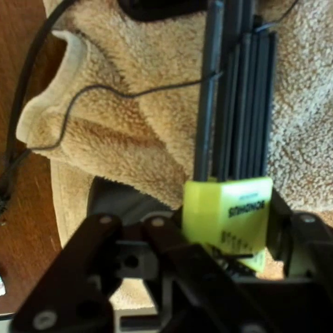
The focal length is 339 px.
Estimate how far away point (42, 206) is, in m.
0.273
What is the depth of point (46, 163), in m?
0.247
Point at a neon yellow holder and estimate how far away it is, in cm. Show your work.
Pixel: (227, 208)
Edges: (227, 181), (227, 255)
Span in pixels = 255 − 181 = 74 px
True span ≈ 3.0 cm
Depth = focal length × true span ÷ span in pixels = 339 × 3.0 ÷ 74 = 13.7 cm
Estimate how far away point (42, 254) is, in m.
0.310
